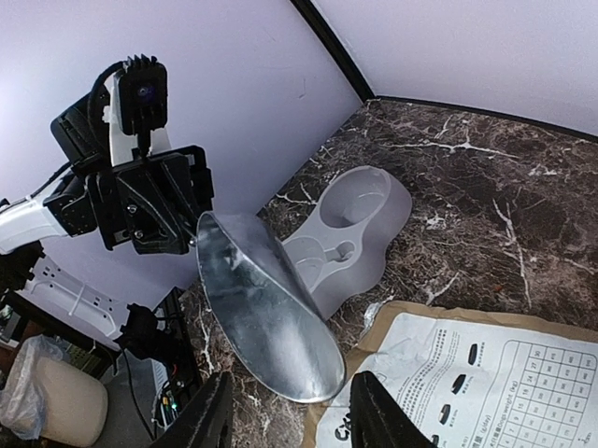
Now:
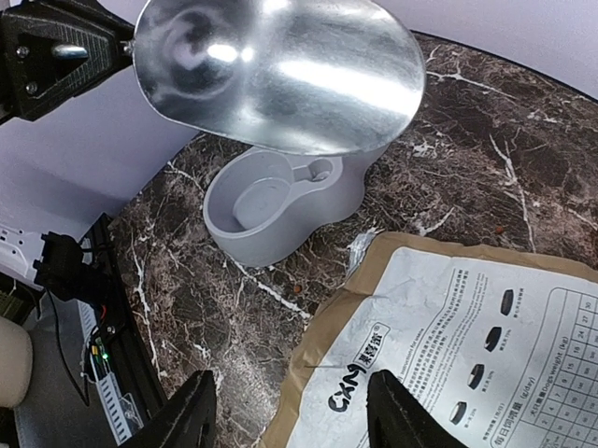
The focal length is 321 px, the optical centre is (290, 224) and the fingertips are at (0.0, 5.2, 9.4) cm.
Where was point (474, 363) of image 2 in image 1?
[443, 403]
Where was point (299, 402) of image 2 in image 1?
[315, 433]
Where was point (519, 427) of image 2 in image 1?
out of view
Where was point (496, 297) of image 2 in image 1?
[465, 350]
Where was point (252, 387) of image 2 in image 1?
[292, 429]
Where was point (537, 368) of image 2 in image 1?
[492, 407]
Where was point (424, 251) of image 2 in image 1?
[418, 315]
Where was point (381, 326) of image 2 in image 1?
[380, 376]
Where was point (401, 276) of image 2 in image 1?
[400, 336]
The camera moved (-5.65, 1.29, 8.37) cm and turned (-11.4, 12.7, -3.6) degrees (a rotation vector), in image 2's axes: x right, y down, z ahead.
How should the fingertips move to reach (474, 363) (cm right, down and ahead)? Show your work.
Same point in image 1: (443, 403)
Lens distortion: large, but it has little effect on this depth
Without the rotation = (443, 403) rotated by (11.4, -12.7, 3.6) degrees = (346, 323)
Shift in x = 346 - 474 = -128 px
Pixels from centre = 346 - 290 = 56 px
Depth = (focal length * move right - pixels from centre * move ahead) / shift = (321 * (-5.65) - 56 * 8.37) / (-128) = (-1813.65 - 468.72) / (-128) = -2282.37 / (-128) = 17.8 cm
Right of the camera ~ 12.4 cm
Down from the camera ~ 9.4 cm
From the fingertips = (right, down, depth) - fingertips = (12.4, 9.4, 17.8) - (0.0, 5.2, 9.4) = (12.4, 4.2, 8.4) cm
Between the fingers? no
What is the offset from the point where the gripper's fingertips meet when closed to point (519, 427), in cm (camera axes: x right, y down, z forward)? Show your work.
Same point in image 1: out of view, so can't triangulate
Depth ~ 13.8 cm
Right of the camera ~ 14.6 cm
Down from the camera ~ 12.9 cm
From the fingertips = (right, down, depth) - fingertips = (14.6, 12.9, 13.8) - (0.0, 5.2, 9.4) = (14.6, 7.7, 4.4) cm
Between the fingers? no
